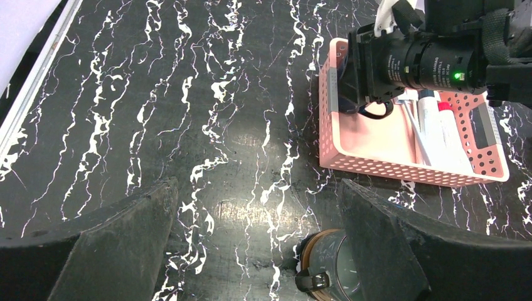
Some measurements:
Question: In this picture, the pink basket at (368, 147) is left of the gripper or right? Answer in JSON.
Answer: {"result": "right"}

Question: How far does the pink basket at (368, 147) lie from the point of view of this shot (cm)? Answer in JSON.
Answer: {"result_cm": 47.7}

